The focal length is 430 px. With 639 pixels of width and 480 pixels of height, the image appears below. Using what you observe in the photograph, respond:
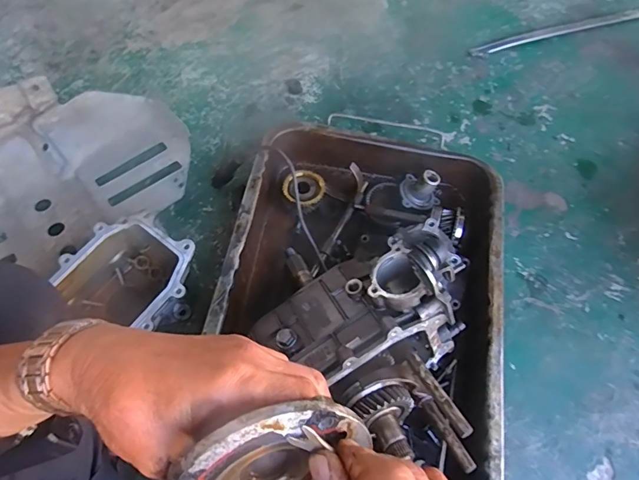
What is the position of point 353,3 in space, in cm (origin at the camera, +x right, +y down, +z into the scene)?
(8.5, -59.8, 109.4)

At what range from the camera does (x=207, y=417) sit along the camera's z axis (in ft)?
0.72

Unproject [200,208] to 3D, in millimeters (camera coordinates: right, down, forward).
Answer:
(-224, -59, 815)

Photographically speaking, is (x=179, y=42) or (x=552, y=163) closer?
(x=552, y=163)

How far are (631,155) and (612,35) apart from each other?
37.3 cm

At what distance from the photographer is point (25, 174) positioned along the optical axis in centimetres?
81.6

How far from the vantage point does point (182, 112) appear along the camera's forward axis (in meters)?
0.93

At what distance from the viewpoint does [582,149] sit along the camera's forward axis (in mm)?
896

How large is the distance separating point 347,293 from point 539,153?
58.5cm

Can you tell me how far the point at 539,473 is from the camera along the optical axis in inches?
26.30

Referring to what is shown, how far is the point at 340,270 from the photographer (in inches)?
24.89

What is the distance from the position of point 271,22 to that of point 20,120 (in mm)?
597

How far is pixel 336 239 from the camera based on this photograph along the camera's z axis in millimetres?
794

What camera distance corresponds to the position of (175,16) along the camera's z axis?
1037mm

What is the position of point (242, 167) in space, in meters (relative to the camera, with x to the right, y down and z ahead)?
(-0.145, -0.136, 0.814)

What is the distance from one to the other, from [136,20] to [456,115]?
2.566ft

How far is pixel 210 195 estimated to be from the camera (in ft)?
2.69

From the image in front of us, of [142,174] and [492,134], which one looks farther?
[492,134]

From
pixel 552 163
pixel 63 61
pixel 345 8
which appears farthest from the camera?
pixel 345 8

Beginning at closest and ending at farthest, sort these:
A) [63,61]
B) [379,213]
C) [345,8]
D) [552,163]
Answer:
[379,213] → [552,163] → [63,61] → [345,8]

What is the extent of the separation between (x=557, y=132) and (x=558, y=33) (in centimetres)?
31.0

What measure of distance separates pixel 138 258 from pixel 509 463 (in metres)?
0.68
